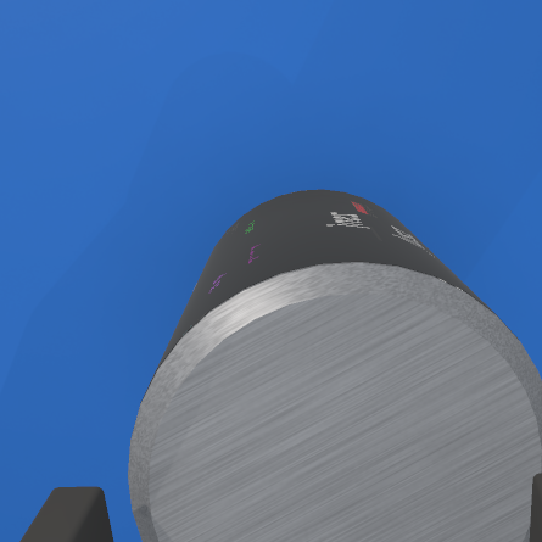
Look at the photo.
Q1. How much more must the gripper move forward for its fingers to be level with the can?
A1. About 1.0 cm, forward only.

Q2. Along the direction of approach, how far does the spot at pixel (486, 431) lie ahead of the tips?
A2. 1.2 cm more.

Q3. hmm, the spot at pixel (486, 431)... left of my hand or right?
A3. Going by the photo, right.

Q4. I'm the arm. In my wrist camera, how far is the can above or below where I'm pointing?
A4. A correction of 1.7 cm up.

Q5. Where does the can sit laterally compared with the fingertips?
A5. About 0.2 cm right.

